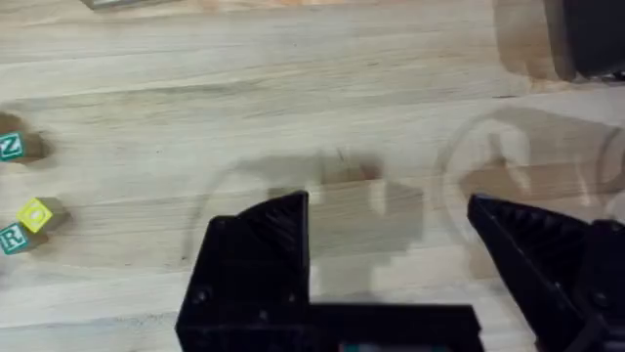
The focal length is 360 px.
Now find how far the spot at pixel (384, 105) is from the spot at pixel (147, 182).
Options: 6.0 inches | 12.2 inches
12.2 inches
How far back from the lens is the spot at pixel (588, 39)?
Options: 15.8 inches | 9.9 inches
15.8 inches
the camera and the spot at pixel (223, 116) more than 9 inches apart?
Options: Yes | No
Yes
